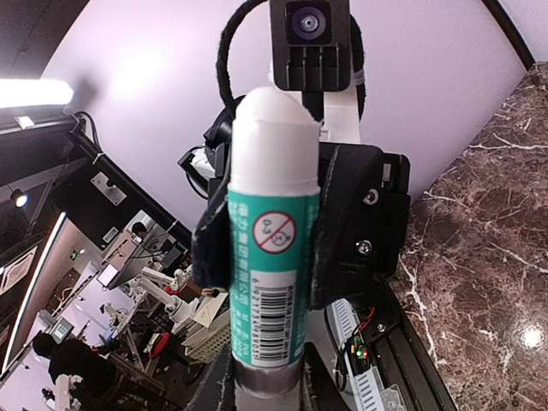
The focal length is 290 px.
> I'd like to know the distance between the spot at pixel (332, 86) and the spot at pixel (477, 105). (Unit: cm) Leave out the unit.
71.3
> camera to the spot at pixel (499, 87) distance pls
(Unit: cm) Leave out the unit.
56.4
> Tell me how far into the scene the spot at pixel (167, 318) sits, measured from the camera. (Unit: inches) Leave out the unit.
120.5
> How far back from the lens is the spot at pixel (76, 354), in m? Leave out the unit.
1.864
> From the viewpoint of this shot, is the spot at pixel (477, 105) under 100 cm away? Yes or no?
Yes.
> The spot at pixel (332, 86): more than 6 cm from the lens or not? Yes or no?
Yes.
